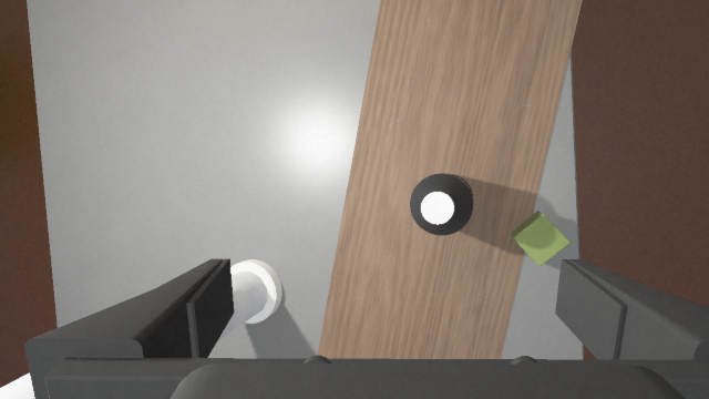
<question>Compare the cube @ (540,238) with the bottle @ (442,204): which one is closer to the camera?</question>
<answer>The bottle is closest.</answer>
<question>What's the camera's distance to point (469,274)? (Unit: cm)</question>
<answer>53.2 centimeters.</answer>
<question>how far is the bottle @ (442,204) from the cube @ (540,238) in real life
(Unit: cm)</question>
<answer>Roughly 15.5 centimeters.</answer>
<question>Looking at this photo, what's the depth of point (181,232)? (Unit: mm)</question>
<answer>The camera is 650 millimeters from point (181,232).</answer>
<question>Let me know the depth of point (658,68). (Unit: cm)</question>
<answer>108.2 centimeters.</answer>
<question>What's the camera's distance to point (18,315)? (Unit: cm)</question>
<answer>176.3 centimeters from the camera.</answer>
